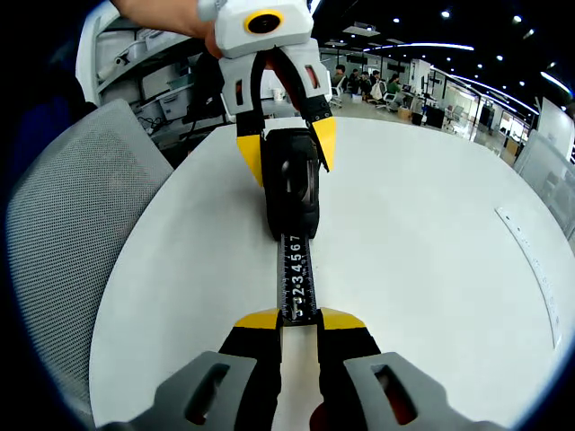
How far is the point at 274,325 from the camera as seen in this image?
8.3 cm

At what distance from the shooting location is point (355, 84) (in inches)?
174.05

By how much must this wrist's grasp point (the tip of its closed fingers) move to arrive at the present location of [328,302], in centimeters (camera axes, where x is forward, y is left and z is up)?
(0.7, -2.1, 0.0)

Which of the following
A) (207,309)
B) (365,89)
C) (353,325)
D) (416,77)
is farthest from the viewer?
(365,89)

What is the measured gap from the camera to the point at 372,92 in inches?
158.65

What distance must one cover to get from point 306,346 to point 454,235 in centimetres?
20.3

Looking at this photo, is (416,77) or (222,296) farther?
(416,77)

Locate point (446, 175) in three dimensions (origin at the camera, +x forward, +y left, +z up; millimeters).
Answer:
(267, -286, 84)

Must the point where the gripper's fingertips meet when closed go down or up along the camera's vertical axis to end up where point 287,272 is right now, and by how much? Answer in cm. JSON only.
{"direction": "up", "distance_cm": 2.3}

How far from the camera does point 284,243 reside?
158 millimetres

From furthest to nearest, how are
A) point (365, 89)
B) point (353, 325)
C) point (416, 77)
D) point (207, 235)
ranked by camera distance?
point (365, 89)
point (416, 77)
point (207, 235)
point (353, 325)

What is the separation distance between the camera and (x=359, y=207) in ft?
0.679

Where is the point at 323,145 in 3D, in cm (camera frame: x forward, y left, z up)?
(15.6, -2.5, 6.5)

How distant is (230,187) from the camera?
0.246m

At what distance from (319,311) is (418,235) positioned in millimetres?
141

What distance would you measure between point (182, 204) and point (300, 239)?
17.3 cm

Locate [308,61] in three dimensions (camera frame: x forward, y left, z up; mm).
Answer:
(121, -12, 137)

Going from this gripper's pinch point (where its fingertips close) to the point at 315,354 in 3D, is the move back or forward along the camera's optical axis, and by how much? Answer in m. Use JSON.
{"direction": "back", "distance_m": 0.022}

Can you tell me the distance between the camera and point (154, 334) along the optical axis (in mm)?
105

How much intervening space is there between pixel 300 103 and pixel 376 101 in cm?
553.5

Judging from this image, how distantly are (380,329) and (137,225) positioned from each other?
30.1 centimetres

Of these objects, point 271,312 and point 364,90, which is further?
point 364,90

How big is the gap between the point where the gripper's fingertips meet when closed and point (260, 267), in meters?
0.051

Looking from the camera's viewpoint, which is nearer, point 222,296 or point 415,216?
point 222,296

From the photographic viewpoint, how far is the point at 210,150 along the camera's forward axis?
13.97 inches

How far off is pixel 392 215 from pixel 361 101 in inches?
224.77

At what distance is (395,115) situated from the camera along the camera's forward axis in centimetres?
370.0
